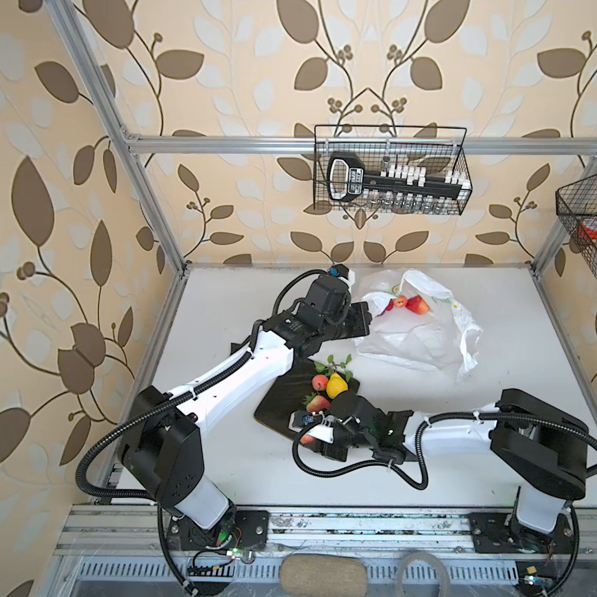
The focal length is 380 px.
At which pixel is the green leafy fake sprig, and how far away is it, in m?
(329, 368), 0.967 m
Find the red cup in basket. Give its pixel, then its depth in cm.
(591, 228), 89.3 cm
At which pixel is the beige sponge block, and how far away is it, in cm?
(324, 571), 68.1 cm
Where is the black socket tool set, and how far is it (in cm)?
(403, 186), 84.7 cm
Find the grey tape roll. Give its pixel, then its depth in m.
(400, 570), 0.707 m
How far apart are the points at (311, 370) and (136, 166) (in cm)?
69.9
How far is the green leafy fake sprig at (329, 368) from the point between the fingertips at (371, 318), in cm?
22.1
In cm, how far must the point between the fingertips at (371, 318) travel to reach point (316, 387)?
23.7
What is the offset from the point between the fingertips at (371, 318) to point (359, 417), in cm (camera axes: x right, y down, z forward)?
-3.6, 16.3, -17.4
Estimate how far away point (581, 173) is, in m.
1.009
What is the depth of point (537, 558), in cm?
74.3
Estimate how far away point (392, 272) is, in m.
0.989
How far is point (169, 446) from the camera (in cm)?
42.8
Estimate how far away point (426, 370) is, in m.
0.874
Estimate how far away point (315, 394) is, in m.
0.897
